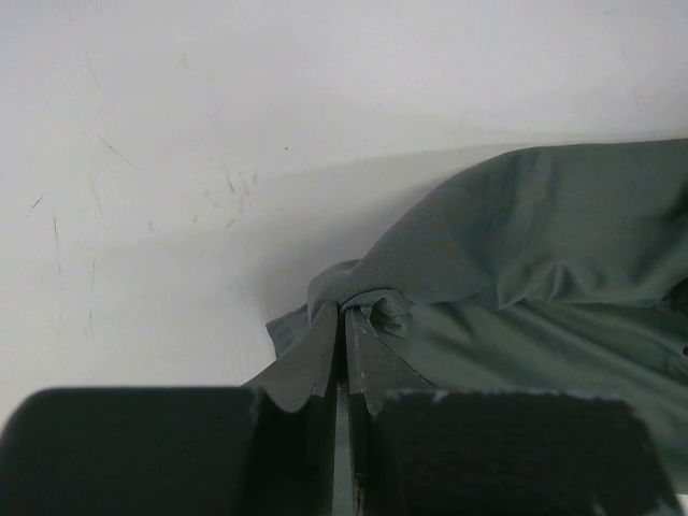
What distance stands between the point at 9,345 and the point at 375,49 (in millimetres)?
376

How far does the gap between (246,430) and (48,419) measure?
0.015 meters

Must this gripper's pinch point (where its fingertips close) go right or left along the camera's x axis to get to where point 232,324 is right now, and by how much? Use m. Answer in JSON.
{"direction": "left", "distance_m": 0.085}

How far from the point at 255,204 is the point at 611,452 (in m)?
0.321

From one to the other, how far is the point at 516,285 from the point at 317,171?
0.172m

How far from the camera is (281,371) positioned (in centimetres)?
8.7

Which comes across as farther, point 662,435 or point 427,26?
point 427,26

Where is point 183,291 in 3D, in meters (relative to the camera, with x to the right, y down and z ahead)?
(-0.127, 0.021, 0.327)

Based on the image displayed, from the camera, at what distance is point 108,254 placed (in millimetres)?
334

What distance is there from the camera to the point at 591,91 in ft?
1.080

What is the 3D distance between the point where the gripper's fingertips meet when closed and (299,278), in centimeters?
17.8

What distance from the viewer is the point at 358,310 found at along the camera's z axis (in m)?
0.137

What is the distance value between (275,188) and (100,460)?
0.313 m

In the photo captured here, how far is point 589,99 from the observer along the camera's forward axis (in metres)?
0.329

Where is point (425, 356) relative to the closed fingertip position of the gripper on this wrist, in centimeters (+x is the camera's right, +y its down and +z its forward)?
(5.8, 4.9, 15.4)

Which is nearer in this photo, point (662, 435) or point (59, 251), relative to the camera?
point (662, 435)

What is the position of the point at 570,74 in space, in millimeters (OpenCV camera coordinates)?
(178, -151, 331)

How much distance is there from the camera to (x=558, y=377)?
30.3cm

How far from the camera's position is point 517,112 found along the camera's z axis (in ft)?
1.083

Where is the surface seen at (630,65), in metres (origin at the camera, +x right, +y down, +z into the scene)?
(0.225, -0.158, 0.330)

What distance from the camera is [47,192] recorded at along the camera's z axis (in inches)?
13.46

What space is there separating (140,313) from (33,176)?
148mm

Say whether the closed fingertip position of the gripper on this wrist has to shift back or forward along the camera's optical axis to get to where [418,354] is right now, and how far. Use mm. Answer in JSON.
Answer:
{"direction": "forward", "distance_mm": 154}

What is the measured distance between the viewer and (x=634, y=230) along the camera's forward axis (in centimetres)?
30.7

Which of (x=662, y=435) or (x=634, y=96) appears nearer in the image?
(x=662, y=435)
